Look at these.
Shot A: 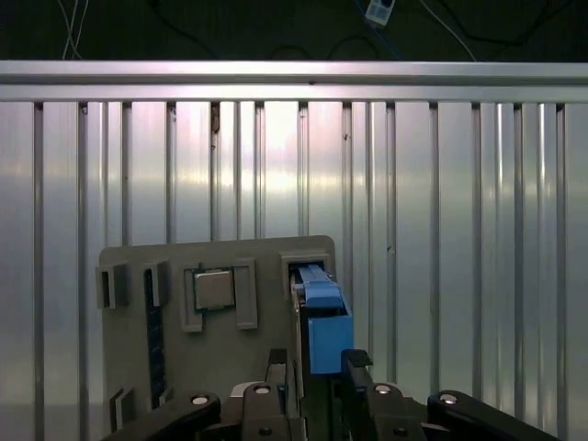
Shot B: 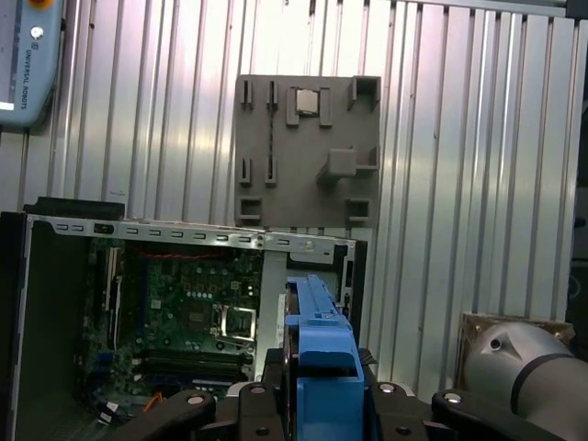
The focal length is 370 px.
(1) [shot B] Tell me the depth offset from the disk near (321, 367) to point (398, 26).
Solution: about 42 centimetres
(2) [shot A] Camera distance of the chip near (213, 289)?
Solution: about 31 centimetres
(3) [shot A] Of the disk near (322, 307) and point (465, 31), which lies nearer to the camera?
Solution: the disk near (322, 307)
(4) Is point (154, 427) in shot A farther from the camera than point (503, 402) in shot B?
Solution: no
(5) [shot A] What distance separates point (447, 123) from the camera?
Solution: about 33 centimetres
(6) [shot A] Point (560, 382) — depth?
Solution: about 33 centimetres
